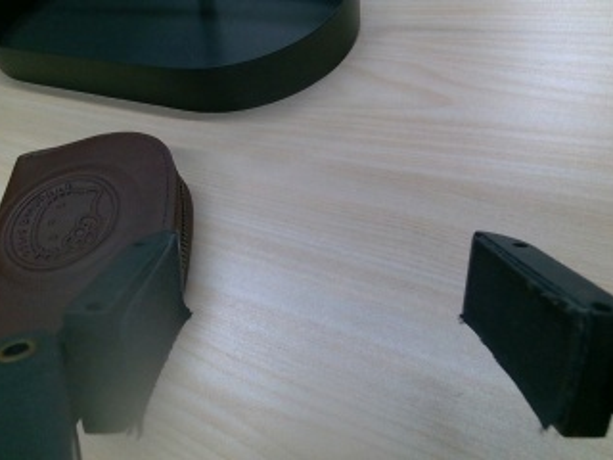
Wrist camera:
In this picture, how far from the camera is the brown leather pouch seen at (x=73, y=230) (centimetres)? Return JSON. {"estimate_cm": 16.2}
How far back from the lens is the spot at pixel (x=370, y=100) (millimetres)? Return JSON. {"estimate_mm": 222}
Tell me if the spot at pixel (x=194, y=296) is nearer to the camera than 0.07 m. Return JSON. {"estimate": false}
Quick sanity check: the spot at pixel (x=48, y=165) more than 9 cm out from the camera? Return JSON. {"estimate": true}
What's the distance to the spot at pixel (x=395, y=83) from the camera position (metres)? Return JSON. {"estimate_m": 0.227}
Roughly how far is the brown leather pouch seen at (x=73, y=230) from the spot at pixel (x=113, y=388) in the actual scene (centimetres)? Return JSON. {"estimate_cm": 11.5}
